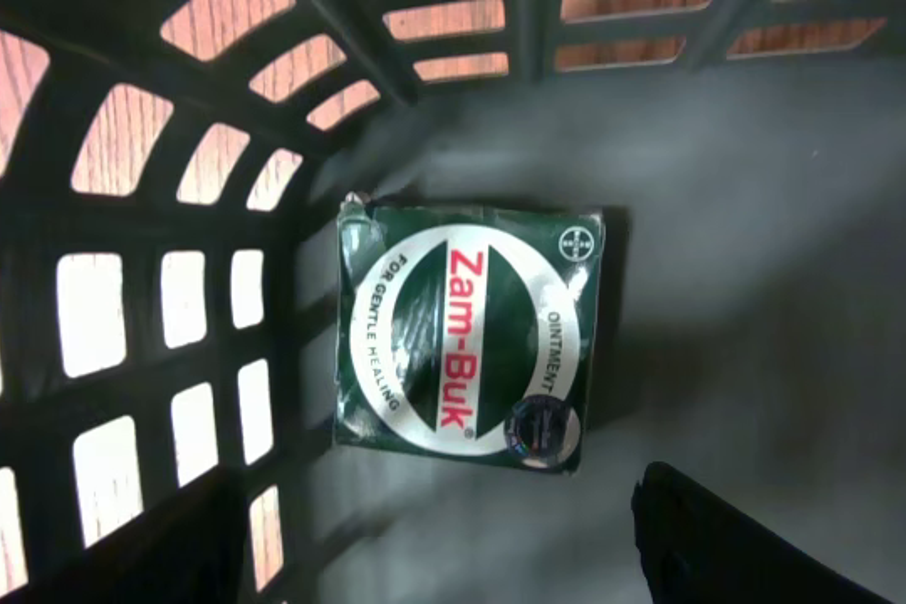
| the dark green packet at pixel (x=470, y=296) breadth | 6.0 cm |
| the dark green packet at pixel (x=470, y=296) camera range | 12.7 cm |
